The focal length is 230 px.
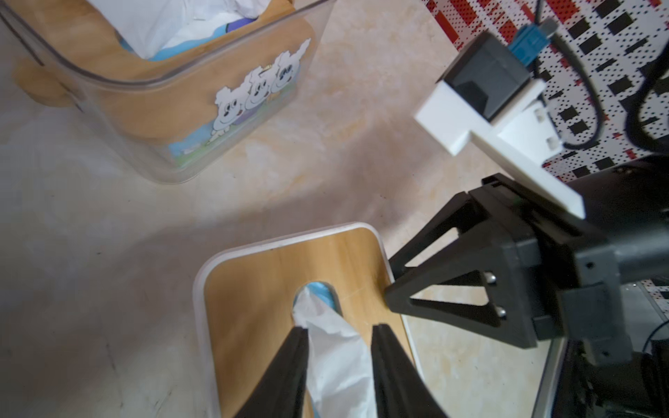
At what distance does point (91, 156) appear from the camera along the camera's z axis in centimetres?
17.0

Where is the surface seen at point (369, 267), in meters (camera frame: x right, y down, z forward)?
(0.022, 0.040, 0.166)

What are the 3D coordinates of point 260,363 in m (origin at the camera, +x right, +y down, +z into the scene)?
(-0.041, 0.076, 0.122)

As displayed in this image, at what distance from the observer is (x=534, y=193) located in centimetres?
13.1

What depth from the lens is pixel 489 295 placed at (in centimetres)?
12.2

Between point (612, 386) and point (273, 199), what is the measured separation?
454mm

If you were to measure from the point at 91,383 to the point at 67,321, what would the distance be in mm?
37

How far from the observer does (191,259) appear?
177mm

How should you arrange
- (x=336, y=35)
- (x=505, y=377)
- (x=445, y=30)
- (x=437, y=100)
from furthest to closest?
(x=445, y=30), (x=336, y=35), (x=505, y=377), (x=437, y=100)

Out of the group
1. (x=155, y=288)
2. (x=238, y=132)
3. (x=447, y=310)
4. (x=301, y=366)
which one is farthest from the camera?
(x=238, y=132)

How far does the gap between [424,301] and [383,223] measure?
0.395 feet

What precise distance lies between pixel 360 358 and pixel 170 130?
0.162 m

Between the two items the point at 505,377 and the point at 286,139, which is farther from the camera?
the point at 505,377

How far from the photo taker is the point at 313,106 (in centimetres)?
26.9

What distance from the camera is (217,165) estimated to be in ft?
0.676

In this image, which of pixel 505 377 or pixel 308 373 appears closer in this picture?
pixel 308 373

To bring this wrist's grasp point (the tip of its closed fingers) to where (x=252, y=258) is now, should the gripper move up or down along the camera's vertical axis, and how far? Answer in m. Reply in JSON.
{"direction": "up", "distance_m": 0.023}

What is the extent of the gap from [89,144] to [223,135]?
9.3 cm

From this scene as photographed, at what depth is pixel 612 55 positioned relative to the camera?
1.240 feet

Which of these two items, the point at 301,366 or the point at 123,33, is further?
the point at 123,33

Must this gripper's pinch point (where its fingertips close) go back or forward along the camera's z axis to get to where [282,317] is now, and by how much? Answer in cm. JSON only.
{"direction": "forward", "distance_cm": 3.7}

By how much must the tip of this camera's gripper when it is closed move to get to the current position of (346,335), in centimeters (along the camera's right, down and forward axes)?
(0.5, 1.9, 4.0)

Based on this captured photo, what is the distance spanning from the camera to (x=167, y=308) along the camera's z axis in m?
0.162

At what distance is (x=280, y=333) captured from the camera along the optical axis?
5.12 inches

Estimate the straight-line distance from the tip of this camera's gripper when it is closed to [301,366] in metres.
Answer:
0.020

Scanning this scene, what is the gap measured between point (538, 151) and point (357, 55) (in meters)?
0.280

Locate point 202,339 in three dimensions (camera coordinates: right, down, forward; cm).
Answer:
(-6.6, 6.1, 11.5)
